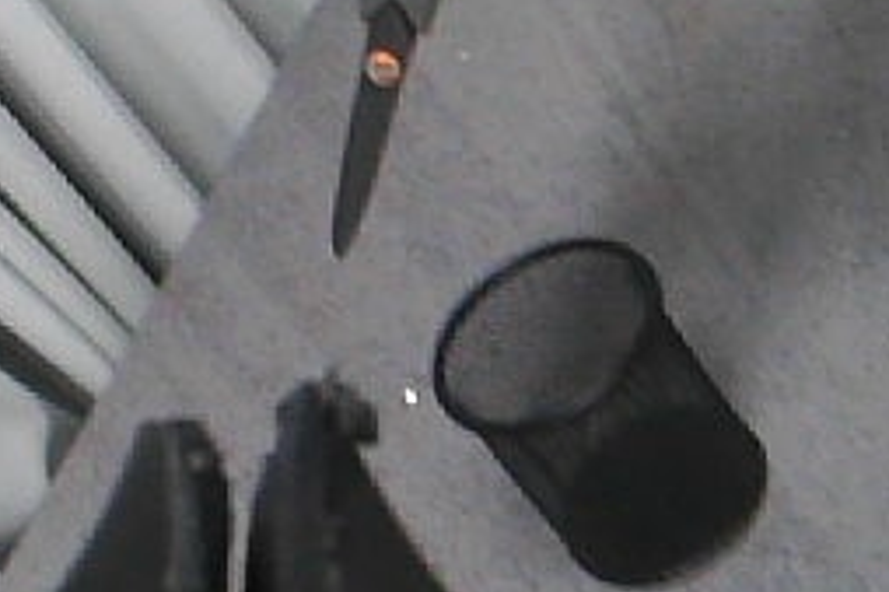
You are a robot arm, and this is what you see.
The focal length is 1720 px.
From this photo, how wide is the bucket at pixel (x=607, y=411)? ~7.6 cm
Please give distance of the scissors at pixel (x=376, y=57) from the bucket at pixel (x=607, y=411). ~14.3 cm
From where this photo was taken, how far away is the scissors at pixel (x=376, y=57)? ~55.2 cm
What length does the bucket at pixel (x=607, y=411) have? ~12.5 cm
